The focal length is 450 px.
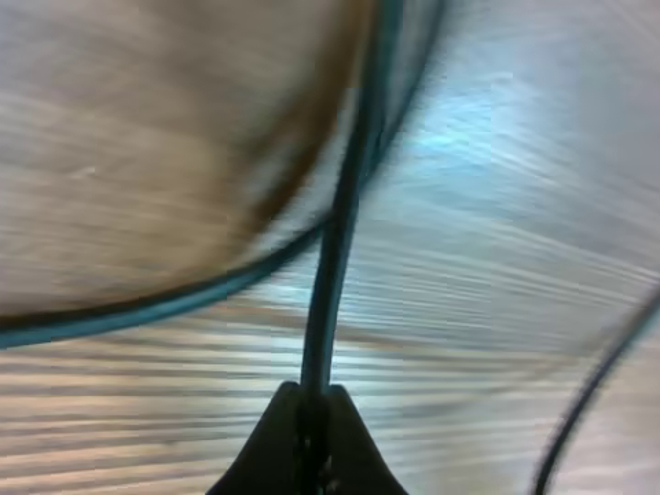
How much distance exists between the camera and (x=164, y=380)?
0.372ft

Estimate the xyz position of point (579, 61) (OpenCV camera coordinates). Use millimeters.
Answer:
(63, -47, 113)

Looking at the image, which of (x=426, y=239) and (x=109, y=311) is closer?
(x=109, y=311)

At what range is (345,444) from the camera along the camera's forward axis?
6.6 centimetres

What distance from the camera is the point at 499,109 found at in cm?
11.1

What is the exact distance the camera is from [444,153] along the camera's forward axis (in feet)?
0.37

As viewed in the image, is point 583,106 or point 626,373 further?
point 626,373

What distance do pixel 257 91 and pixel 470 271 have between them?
0.09 meters

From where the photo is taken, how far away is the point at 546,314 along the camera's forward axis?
17.1cm

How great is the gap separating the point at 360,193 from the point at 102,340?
0.07 metres

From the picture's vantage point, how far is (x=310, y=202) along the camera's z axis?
0.10m

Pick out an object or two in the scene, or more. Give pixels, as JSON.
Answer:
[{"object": "cable", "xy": [340, 219]}]

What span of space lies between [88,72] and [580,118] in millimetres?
121

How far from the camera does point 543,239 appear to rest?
14.6 cm

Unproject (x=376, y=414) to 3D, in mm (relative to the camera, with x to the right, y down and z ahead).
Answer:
(16, 60, 160)

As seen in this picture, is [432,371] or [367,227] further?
[432,371]

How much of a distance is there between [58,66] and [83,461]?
101mm

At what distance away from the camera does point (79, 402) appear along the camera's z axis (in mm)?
106
